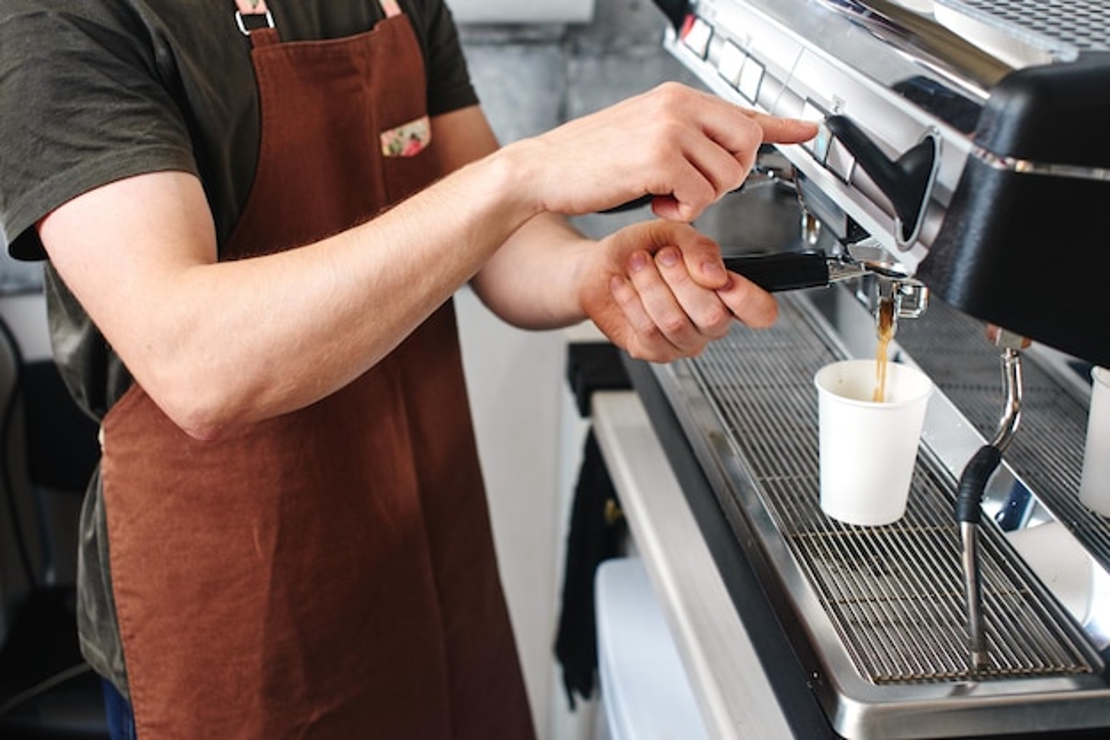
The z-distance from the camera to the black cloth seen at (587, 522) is 154 cm.
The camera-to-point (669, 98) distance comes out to 94 cm.
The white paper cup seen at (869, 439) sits 101 cm from the camera.
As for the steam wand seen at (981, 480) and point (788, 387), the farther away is point (788, 387).
